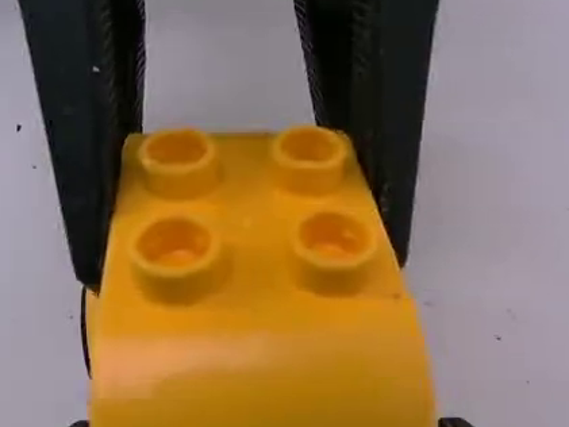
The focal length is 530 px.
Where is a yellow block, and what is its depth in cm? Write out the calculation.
Pixel: (262, 419)
Edges: (91, 355), (420, 331)
Size in the image = √((420 - 91)² + (355 - 331)²) = 330 px
Real size ≈ 3.4 cm
Distance from the camera = focal length · real size / size in the image = 530 · 3.4 / 330 = 5.5 cm
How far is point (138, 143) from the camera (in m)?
0.077
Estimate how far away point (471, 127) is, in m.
0.181
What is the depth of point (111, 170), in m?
0.065
